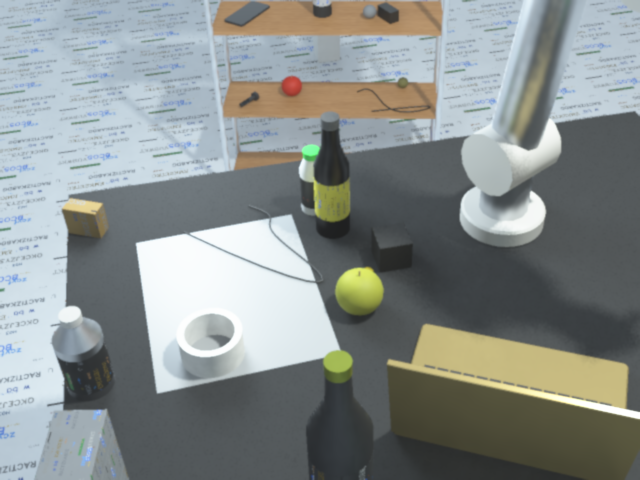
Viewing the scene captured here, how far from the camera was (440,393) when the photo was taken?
3.404 feet

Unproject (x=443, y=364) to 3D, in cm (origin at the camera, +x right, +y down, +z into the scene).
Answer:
(18.0, 18.2, 124.7)

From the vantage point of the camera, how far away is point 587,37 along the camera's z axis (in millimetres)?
3829

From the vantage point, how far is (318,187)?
1420mm

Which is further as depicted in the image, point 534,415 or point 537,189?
point 537,189

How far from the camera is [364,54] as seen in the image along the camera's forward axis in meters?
3.78

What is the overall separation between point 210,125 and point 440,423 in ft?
8.08

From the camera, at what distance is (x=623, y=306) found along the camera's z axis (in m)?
1.34

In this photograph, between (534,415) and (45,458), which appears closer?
(45,458)

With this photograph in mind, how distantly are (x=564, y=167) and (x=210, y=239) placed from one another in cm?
67.8

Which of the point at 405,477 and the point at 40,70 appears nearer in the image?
the point at 405,477

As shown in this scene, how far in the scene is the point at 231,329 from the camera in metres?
1.29

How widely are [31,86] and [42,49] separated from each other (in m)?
0.33

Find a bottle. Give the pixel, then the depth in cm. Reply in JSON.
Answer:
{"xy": [339, 427], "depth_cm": 91.7}

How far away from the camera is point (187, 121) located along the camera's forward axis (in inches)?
134.61

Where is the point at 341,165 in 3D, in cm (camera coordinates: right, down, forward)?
(3.5, -12.1, 139.1)

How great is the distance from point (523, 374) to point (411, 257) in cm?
28.0

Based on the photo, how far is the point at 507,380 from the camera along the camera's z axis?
4.007 ft
